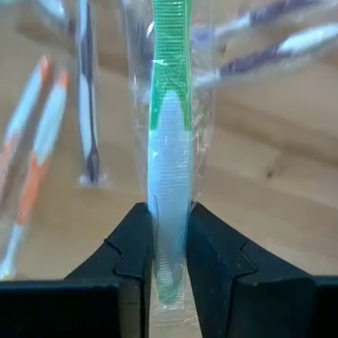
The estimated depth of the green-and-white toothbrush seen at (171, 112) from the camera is 9.7cm.
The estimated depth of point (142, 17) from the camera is 23.1cm.
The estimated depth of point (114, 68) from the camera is 23.3cm.
